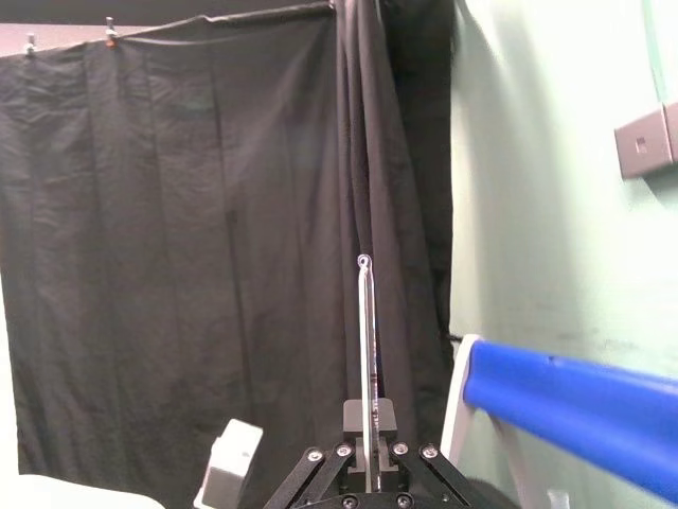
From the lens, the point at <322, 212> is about 1170 millimeters away.
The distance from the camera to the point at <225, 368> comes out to 1175 millimeters.
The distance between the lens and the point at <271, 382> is 1174 millimeters.
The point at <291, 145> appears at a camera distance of 1203 millimeters.
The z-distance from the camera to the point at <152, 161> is 1217 millimeters.
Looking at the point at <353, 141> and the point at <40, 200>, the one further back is the point at <40, 200>.
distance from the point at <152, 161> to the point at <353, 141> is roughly 618 millimeters
